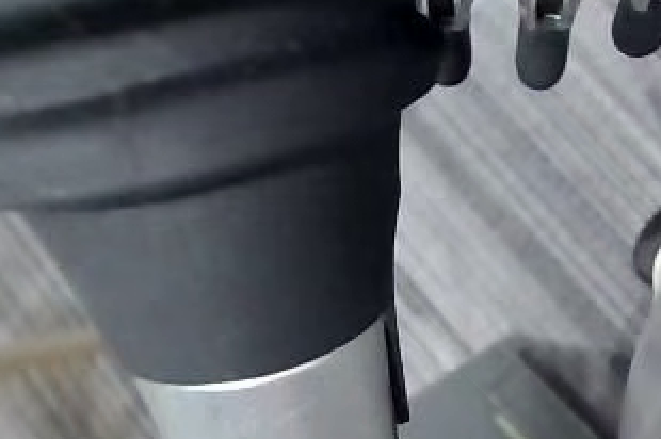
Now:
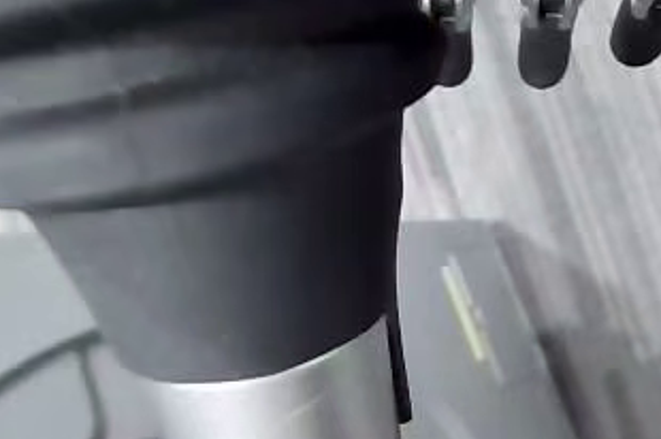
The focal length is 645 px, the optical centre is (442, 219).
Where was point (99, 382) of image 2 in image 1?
out of view
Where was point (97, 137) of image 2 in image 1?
on the gripper
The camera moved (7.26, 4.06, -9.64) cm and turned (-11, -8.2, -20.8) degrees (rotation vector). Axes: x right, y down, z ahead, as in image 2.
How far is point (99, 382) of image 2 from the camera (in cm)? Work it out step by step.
Match in image 1: out of view, so can't triangulate
Depth by eye ≈ 31.1 cm
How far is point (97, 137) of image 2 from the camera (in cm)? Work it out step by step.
Match in image 1: it moves with the camera, so can't triangulate
Depth by eye ≈ 5.2 cm
